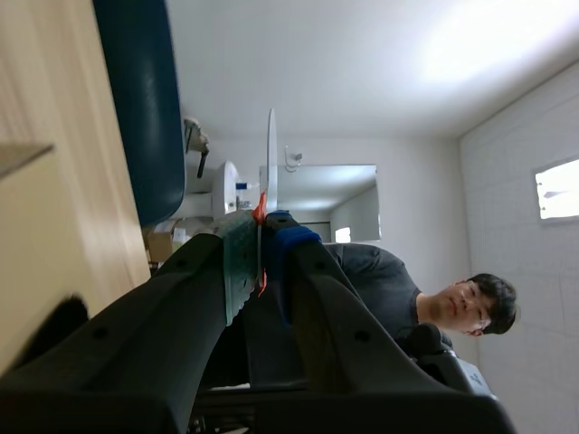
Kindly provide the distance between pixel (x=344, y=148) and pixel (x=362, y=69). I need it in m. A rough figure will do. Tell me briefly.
Measured point to point, pixel (x=344, y=148) and pixel (x=362, y=69) are 0.9 m apart.

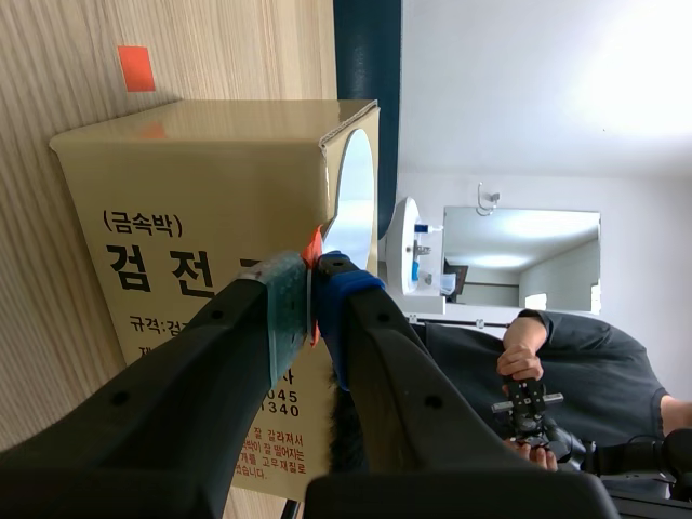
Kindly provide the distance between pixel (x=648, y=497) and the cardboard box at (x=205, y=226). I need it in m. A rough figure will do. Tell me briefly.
Measured point to point, pixel (x=648, y=497) and the cardboard box at (x=205, y=226) are 0.9 m apart.

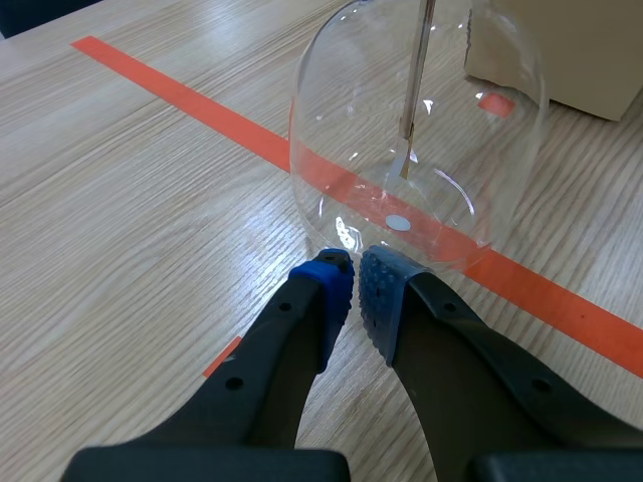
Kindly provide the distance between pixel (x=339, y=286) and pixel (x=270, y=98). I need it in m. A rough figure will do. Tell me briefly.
Measured point to point, pixel (x=339, y=286) and pixel (x=270, y=98) are 0.2 m apart.

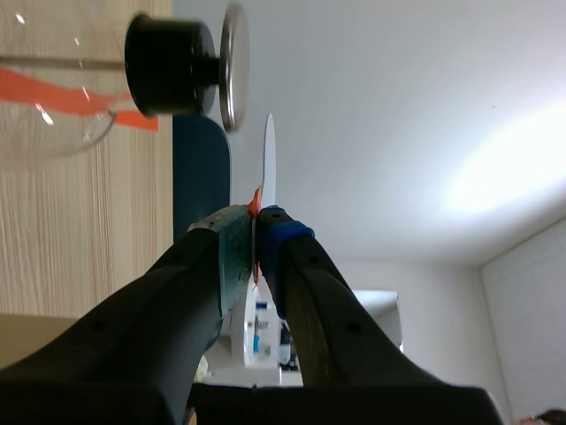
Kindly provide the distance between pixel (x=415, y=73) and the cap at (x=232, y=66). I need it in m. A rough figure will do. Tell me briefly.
Measured point to point, pixel (x=415, y=73) and the cap at (x=232, y=66) are 1.1 m apart.

